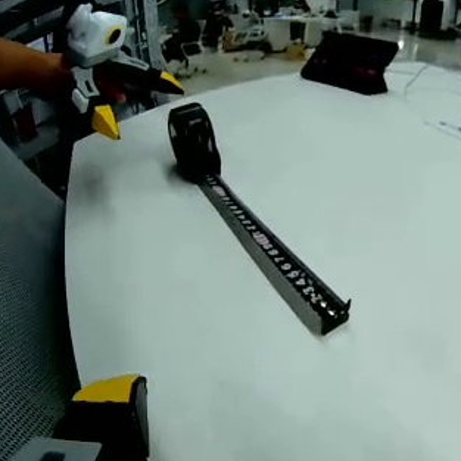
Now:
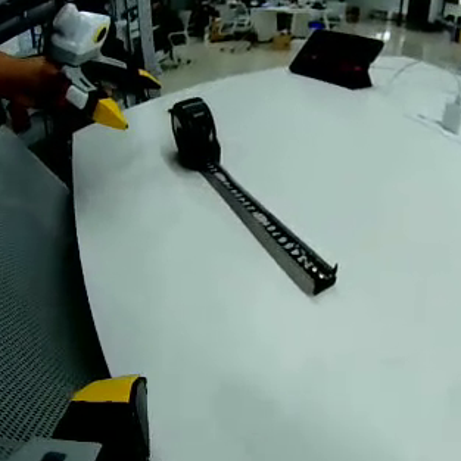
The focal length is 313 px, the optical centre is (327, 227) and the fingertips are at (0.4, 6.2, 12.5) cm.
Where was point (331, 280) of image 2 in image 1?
[343, 317]
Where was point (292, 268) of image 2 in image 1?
[297, 302]
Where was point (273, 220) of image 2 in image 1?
[275, 242]
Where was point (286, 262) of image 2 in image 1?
[290, 295]
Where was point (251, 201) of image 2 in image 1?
[251, 219]
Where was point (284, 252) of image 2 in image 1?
[288, 282]
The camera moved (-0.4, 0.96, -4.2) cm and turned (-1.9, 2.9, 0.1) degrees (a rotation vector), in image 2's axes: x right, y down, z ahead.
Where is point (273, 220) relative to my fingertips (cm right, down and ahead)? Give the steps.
Same point in image 1: (275, 242)
Lens distortion: small
With the camera's turn undone = (275, 242) rotated by (1.9, -2.9, -0.1) degrees = (259, 232)
Parallax in x = 259 − 273 = -14 px
Pixels from centre = 259 − 327 = -68 px
Depth = (focal length × move right − pixels from centre × move ahead) / parallax = (313 × (-0.4) − (-68) × (-4.2)) / (-14) = (-125.2 − 285.6) / (-14) = -410.8 / (-14) = 29.3 cm
Right of the camera = (x − centre x) × depth / focal length = (273 − 327) × 29.3 / 313 = -5.1 cm
Down from the camera = (y − centre y) × depth / focal length = (220 − 227) × 29.3 / 313 = -0.7 cm
From the fingertips = (right, down, depth) − fingertips = (-5.1, -0.7, 29.3) − (0.4, 6.2, 12.5) = (-5.5, -6.9, 16.8) cm
If I closed now, would that point be between the fingertips? no
